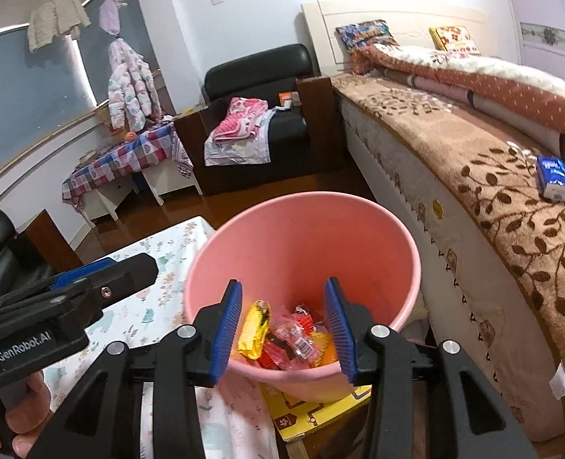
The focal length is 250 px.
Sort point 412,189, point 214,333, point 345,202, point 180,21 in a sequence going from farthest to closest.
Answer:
point 180,21
point 412,189
point 345,202
point 214,333

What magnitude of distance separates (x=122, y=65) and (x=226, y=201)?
1.32 metres

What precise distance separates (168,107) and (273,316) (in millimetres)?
2075

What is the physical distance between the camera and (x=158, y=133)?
1.28 m

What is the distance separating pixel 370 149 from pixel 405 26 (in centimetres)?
138.2

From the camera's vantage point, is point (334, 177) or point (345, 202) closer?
point (345, 202)

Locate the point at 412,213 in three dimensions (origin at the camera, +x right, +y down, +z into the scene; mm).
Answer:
(325, -38, 555)

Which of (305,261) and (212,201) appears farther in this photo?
(212,201)

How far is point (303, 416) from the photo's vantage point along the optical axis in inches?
11.35

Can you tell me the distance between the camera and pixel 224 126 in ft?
3.95

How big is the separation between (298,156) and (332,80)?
0.56m

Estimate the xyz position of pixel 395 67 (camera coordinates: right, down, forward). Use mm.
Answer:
(518, -734, 861)

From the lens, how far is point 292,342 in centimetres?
28.4

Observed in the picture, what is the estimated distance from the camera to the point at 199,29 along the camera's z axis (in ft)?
4.55

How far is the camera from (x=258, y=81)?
1491mm

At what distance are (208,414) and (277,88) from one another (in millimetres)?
1712

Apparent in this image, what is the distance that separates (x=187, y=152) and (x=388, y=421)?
1504 millimetres

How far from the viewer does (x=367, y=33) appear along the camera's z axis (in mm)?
1196

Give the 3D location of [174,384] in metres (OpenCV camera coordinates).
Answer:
(-0.029, 0.041, 0.052)

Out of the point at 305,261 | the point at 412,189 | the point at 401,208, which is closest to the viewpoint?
the point at 305,261

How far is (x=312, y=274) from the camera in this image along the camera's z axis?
0.36 metres

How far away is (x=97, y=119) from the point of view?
5.954 feet

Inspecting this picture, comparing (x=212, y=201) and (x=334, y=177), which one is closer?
(x=334, y=177)
